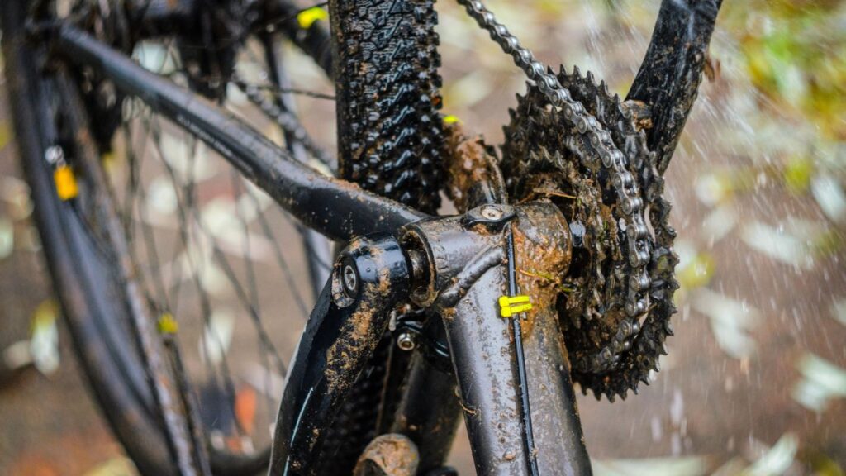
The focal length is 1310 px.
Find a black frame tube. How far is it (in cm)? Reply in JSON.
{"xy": [245, 146], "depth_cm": 81.8}
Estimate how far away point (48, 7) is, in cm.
109.5
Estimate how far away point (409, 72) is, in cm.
78.0
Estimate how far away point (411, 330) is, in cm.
74.1
